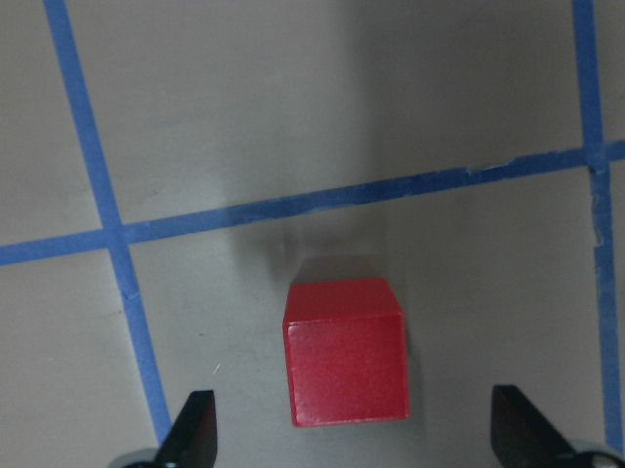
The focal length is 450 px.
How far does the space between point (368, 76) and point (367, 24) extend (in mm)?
21

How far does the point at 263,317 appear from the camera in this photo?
0.698 ft

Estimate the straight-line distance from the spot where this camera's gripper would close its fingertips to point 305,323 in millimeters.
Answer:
31

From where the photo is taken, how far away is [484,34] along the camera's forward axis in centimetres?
19.0

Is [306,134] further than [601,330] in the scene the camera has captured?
No

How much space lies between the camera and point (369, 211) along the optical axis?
0.203 m

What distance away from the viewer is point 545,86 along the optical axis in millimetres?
194

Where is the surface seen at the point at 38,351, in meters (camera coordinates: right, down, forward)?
(-0.132, 0.056, 0.214)

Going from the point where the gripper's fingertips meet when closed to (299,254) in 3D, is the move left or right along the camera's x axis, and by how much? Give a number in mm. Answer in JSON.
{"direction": "left", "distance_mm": 20}

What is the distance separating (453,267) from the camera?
0.687 ft

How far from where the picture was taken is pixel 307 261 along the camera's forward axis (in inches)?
8.18

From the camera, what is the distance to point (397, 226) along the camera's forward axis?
0.673 feet

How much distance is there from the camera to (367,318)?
0.161 metres

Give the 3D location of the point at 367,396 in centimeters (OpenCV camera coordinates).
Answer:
(1.8, 5.9, 16.4)

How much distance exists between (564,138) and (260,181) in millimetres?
136

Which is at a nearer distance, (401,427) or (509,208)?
(509,208)

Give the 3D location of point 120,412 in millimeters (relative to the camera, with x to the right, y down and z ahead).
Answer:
(-96, 88, 221)

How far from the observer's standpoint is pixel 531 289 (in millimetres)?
212

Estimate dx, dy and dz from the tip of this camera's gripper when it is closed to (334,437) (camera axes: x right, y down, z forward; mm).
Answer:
(-3, 44, 65)

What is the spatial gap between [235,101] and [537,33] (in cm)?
13.1

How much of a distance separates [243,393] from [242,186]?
0.101 metres

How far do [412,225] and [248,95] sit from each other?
0.303 feet

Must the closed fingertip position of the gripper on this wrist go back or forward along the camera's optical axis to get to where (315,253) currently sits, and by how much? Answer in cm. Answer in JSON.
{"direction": "forward", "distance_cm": 4.6}
